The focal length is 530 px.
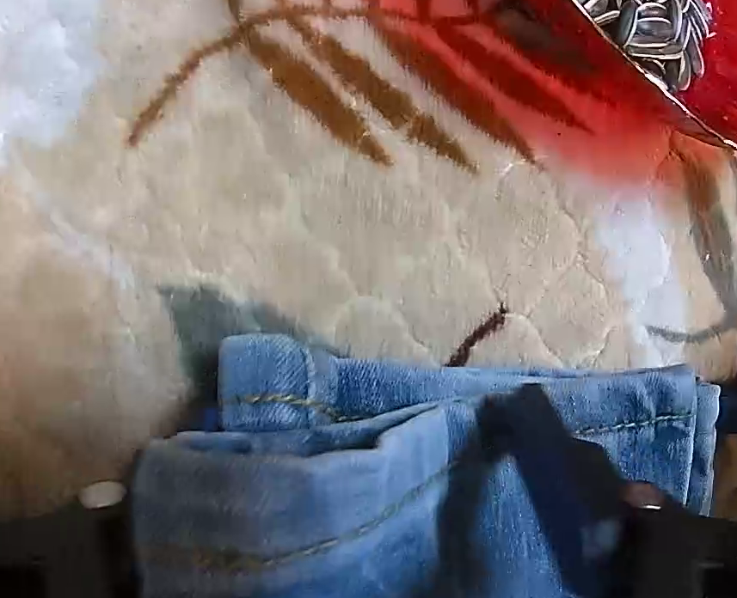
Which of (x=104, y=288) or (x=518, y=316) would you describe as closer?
(x=104, y=288)

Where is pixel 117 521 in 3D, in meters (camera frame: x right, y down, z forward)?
(-0.043, 0.039, 0.079)

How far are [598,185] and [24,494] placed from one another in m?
0.176

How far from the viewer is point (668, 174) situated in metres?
0.152

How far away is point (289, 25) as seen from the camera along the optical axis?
4.65 inches

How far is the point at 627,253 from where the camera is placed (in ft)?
0.481

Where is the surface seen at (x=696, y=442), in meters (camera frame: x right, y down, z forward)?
(0.093, 0.043, 0.126)

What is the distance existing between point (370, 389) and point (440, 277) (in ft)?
0.116

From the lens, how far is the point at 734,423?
151mm

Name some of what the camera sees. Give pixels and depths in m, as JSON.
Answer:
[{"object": "pants", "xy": [371, 569], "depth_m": 0.095}]

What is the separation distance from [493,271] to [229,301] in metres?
0.066

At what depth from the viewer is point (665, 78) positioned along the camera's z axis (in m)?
0.151

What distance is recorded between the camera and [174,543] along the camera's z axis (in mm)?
84

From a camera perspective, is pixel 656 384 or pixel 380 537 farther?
pixel 656 384

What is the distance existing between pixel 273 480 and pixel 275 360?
2.5 centimetres

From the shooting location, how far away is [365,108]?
12.4 centimetres

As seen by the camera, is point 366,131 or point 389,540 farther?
point 366,131

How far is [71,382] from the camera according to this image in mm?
105
